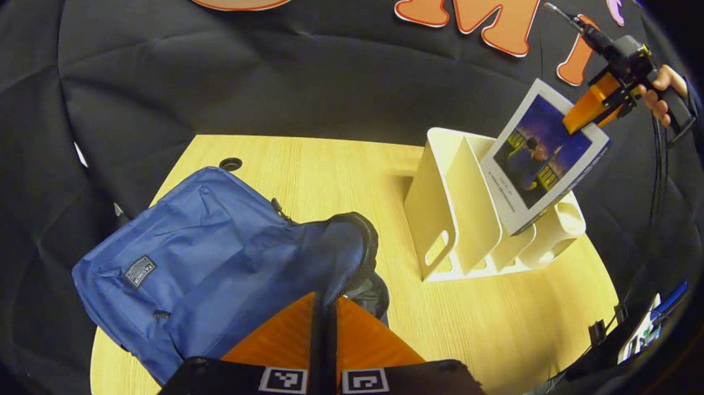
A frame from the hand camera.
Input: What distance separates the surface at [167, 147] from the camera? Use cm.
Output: The range from the camera to the surface at [167, 147] is 59.5 cm.
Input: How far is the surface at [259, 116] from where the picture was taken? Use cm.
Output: The distance from the camera to the surface at [259, 116] is 60.0 cm.
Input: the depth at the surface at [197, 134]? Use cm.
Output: The surface at [197, 134] sits 61.3 cm from the camera.
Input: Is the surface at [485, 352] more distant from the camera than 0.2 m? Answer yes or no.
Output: yes
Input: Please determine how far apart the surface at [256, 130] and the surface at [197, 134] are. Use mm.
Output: The estimated distance from the surface at [197, 134] to the surface at [256, 130] is 172 mm.
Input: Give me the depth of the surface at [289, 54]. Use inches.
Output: In camera coordinates, the surface at [289, 54] has a depth of 18.3 in.
